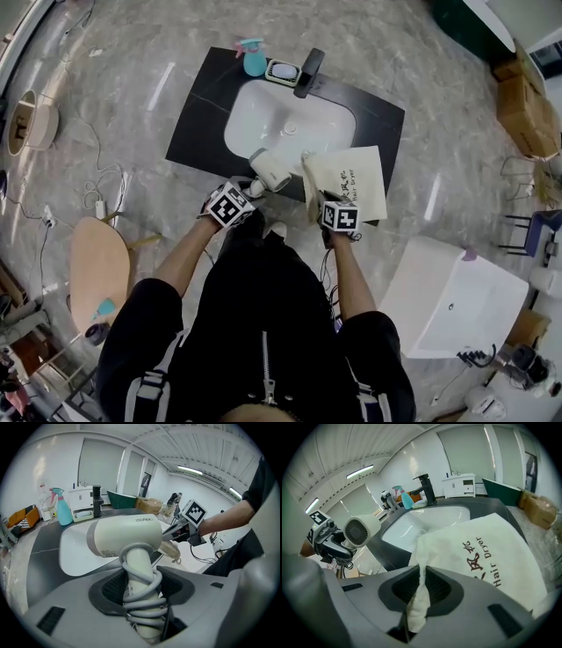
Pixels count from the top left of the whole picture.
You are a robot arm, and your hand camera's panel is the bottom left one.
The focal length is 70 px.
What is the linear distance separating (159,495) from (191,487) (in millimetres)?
2041

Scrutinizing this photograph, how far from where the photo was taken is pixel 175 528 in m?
0.231

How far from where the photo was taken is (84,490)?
4.267 ft

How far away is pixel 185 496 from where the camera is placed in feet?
10.322

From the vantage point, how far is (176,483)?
318.4 cm

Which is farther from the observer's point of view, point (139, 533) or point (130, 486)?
point (130, 486)

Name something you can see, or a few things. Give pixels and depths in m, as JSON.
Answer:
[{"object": "cream dryer", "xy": [125, 538], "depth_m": 0.089}]

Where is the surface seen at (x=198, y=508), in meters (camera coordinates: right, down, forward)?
(0.181, -0.084, 0.154)

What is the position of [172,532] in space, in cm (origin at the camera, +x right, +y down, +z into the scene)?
(12.1, -1.2, 22.8)

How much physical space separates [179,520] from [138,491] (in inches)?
137.50

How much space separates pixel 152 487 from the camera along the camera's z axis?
10.477 ft

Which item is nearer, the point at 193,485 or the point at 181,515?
the point at 181,515

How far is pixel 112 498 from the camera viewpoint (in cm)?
200.3

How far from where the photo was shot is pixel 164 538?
24.6 cm

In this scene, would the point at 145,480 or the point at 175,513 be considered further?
the point at 145,480

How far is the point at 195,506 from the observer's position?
0.515 feet

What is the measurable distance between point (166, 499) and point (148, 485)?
1638 millimetres

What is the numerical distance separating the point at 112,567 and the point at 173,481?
5231mm
